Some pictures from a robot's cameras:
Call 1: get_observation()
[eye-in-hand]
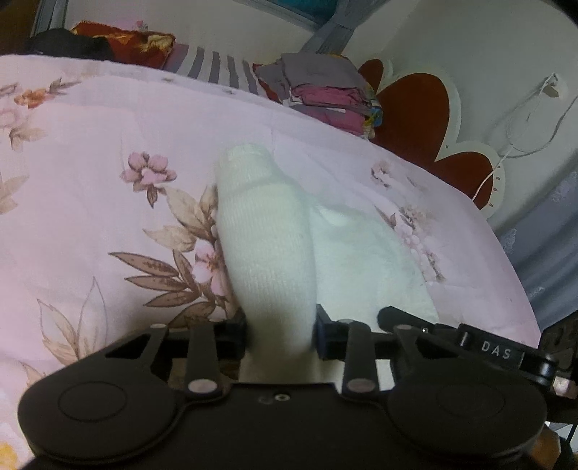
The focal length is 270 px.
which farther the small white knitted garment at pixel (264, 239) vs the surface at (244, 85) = surface at (244, 85)
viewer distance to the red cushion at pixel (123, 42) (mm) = 738
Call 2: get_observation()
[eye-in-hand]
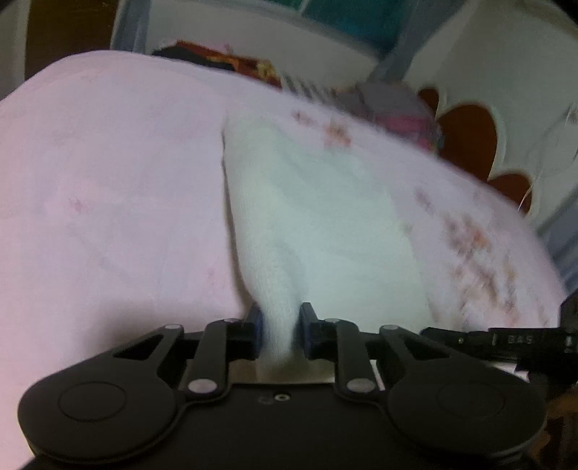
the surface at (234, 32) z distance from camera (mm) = 1363
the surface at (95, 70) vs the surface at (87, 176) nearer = surface at (87, 176)
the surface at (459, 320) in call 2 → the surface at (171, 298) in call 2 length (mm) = 326
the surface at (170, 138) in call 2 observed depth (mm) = 271
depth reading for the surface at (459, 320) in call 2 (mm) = 281
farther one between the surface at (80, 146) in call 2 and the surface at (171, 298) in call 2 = surface at (80, 146) in call 2
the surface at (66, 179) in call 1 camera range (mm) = 162
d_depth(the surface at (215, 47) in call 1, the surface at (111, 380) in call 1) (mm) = 1302
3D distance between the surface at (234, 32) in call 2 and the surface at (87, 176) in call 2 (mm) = 1798
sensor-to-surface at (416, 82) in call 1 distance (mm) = 1193
